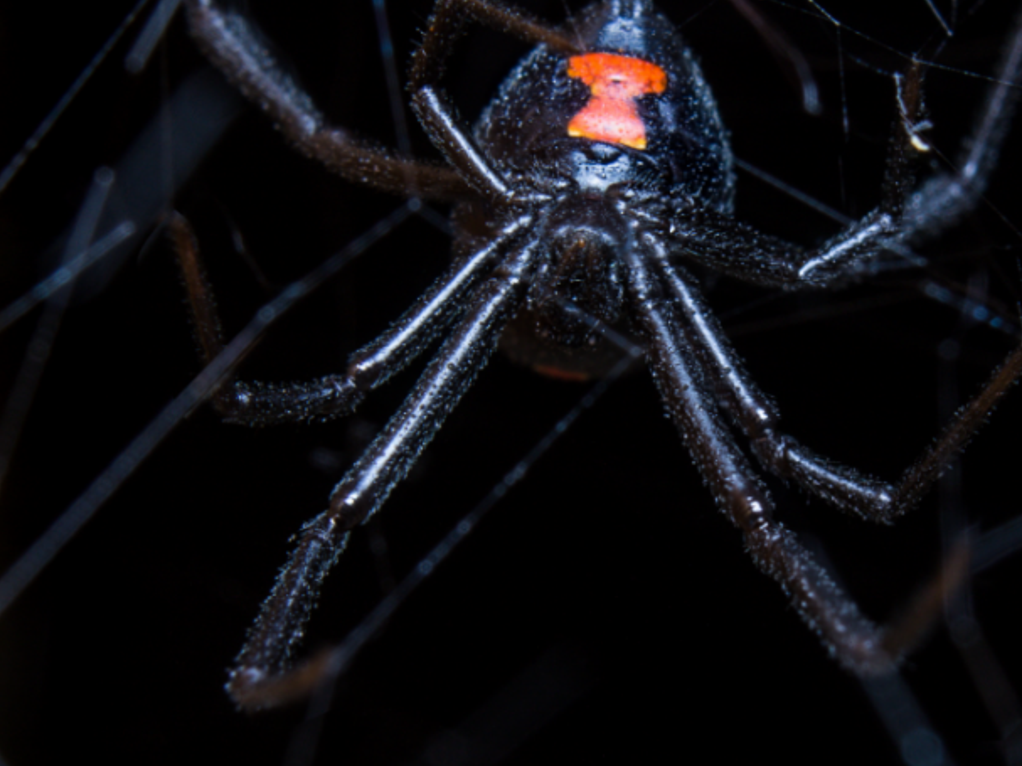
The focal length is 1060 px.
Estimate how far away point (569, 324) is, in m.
0.038
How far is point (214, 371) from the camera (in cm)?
3.4
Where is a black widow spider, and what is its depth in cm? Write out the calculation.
Pixel: (588, 268)
Edges: (177, 221), (1012, 383)
Span in pixels = √((1012 - 177)² + (383 - 221)²) = 851 px
True span ≈ 2.9 cm
Depth = focal length · true span / span in pixels = 1060 · 2.9 / 851 = 3.6 cm
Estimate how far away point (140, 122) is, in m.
0.054
